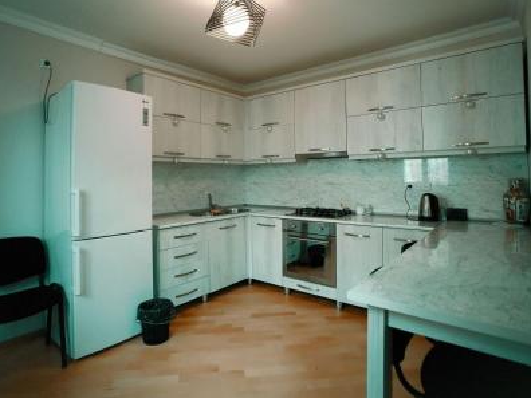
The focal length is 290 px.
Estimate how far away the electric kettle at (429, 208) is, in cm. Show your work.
Opposite edges: (429, 192), (429, 221)
True size ~ 26.7 cm
Size in pixels = 221 - 192 = 29 px
Depth = focal length * true size / size in pixels = 290 * 26.7 / 29 = 267.0 cm
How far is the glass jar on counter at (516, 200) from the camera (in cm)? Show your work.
Opposite edges: (516, 178), (516, 223)
True size ~ 35.8 cm
Size in pixels = 223 - 178 = 45 px
Depth = focal length * true size / size in pixels = 290 * 35.8 / 45 = 230.7 cm
